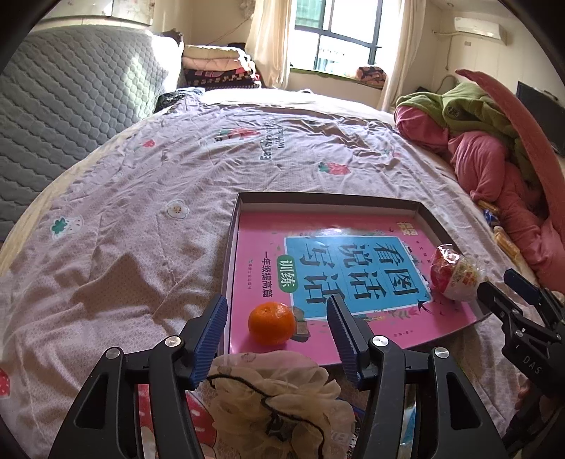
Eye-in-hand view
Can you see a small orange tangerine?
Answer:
Yes.
